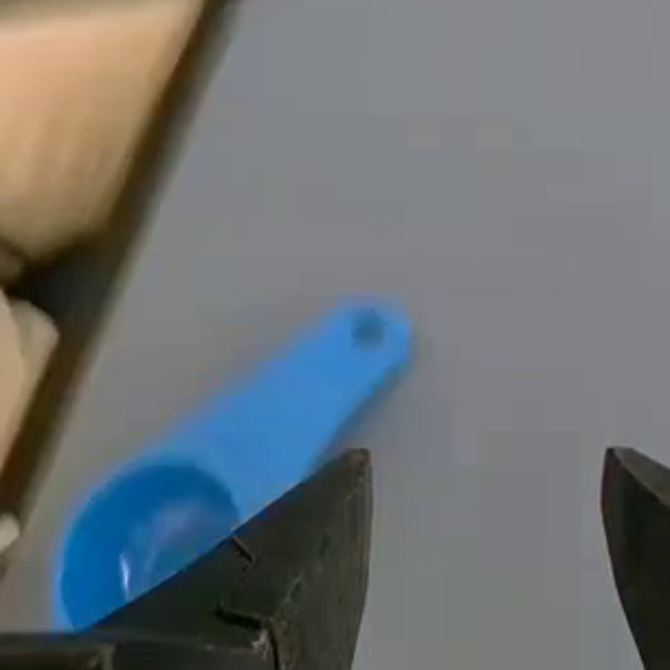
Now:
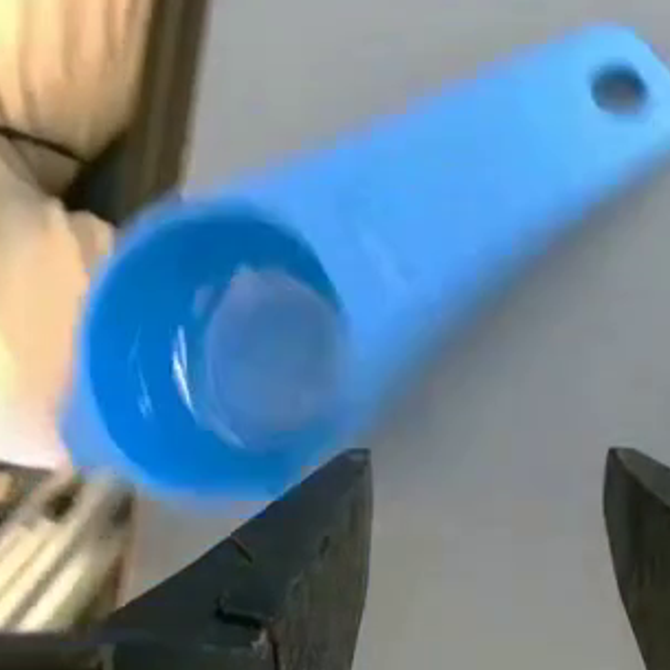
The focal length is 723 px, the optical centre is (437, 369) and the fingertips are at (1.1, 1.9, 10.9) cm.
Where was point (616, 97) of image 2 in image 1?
[366, 336]
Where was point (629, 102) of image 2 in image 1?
[374, 337]
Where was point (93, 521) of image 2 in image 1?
out of view
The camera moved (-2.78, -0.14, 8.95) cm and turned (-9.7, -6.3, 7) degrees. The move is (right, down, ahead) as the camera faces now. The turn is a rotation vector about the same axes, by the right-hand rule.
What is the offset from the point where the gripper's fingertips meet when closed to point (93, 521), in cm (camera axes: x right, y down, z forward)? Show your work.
In image 1: out of view, so can't triangulate
Estimated depth ~ 16.1 cm
Right of the camera = (x - centre x) * depth / focal length = (93 - 437) * 16.1 / 723 = -7.7 cm
Down from the camera = (y - centre y) * depth / focal length = (521 - 369) * 16.1 / 723 = 3.4 cm
From the fingertips = (right, down, depth) - fingertips = (-7.7, 3.4, 16.1) - (1.1, 1.9, 10.9) = (-8.8, 1.5, 5.2) cm
Between the fingers? no
